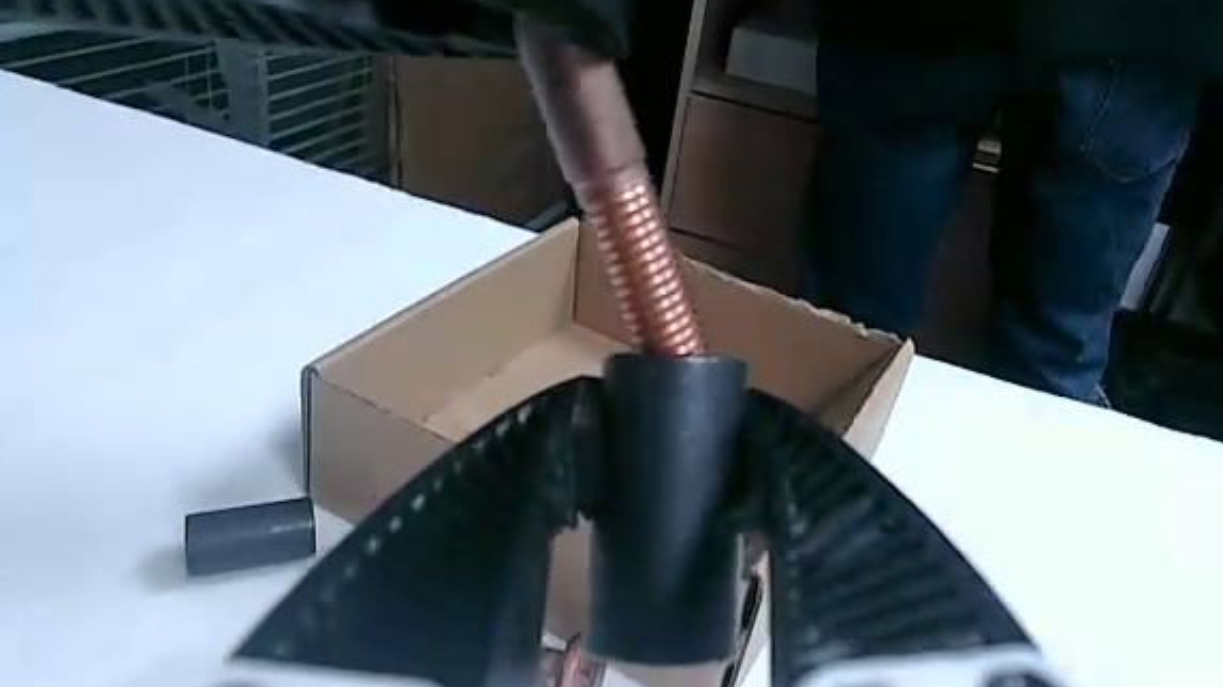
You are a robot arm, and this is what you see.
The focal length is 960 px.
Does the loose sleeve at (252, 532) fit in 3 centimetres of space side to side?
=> yep
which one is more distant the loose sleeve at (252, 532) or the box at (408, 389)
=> the box
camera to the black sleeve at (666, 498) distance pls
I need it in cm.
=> 12.4 centimetres
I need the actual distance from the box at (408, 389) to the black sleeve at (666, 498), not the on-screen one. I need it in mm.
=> 230 millimetres
